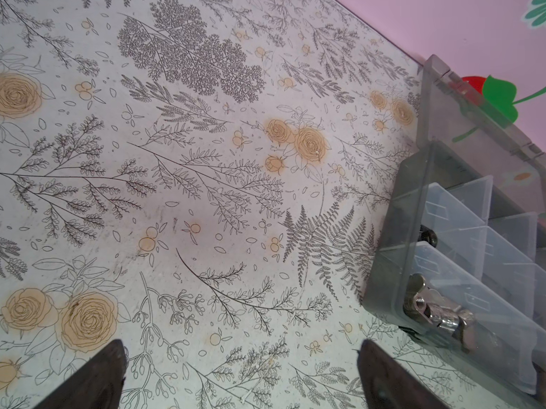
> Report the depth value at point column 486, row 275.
I'd estimate 32.0 cm.
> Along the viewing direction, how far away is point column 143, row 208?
Point column 143, row 208 sits about 19.4 cm away.
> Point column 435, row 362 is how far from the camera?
I'd say 27.8 cm.
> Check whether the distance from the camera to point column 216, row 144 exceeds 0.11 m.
yep
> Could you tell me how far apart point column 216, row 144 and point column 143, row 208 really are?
Approximately 9.2 cm.
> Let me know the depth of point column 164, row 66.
Maybe 23.9 cm.
